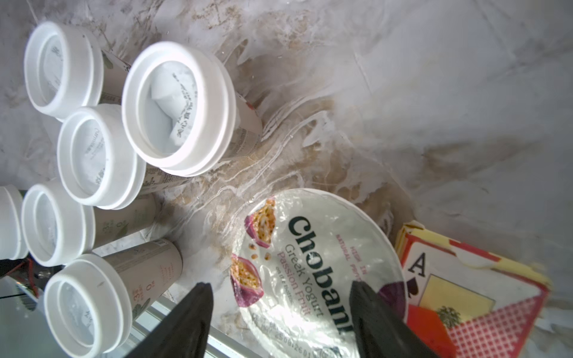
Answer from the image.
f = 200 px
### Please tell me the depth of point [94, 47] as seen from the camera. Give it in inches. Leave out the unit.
5.9

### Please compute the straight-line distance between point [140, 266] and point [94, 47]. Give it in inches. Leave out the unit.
6.5

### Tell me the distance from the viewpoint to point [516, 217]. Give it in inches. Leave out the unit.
4.7

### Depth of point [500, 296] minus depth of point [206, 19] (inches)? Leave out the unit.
-3.3

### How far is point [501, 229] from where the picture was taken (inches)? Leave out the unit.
4.8

